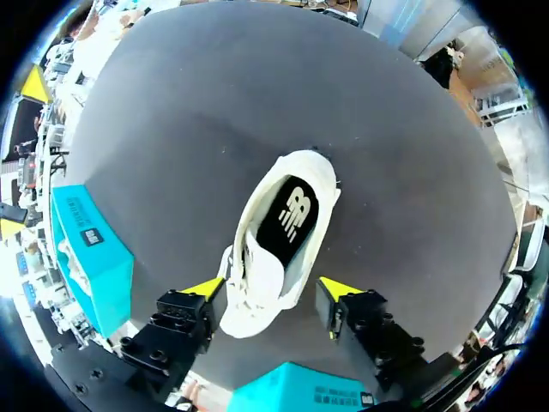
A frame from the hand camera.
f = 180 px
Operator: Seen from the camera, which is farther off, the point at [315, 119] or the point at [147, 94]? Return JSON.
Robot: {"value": "point at [147, 94]"}
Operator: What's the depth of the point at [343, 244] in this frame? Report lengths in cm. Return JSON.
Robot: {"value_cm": 24.1}
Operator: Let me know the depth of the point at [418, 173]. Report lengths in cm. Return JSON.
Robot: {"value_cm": 20.7}
